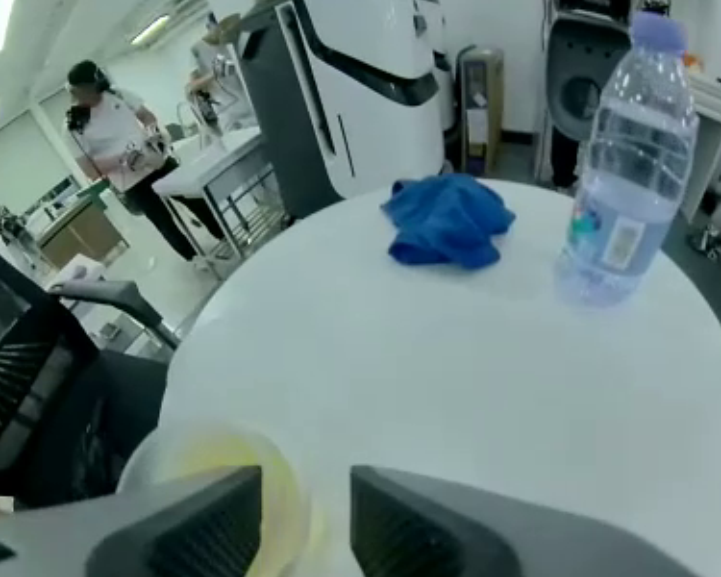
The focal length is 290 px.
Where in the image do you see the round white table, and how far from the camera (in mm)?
(479, 354), 192 mm

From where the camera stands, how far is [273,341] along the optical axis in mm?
228

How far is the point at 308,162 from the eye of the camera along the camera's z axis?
3.685 ft

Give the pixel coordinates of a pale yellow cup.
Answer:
[231, 462]

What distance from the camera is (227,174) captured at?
1289mm

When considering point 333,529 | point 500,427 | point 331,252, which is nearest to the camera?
point 333,529

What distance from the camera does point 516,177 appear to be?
159.1cm

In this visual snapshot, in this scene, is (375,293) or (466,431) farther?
(375,293)

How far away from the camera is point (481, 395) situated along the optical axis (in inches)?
6.79

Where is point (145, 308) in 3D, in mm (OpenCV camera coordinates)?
(-329, 24, 367)

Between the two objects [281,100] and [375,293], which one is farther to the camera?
[281,100]

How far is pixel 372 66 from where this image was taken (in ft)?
2.700

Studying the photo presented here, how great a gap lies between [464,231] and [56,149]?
6711 millimetres

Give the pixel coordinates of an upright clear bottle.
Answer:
(620, 164)

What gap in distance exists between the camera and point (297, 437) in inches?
6.56

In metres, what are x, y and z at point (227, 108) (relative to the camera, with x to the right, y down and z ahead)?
(-0.969, -1.447, 1.957)

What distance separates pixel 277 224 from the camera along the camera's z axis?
1723mm

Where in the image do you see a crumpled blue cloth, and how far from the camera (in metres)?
[447,220], 0.243 metres

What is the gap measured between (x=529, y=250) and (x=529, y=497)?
7.82 inches

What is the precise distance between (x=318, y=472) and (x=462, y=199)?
235 millimetres
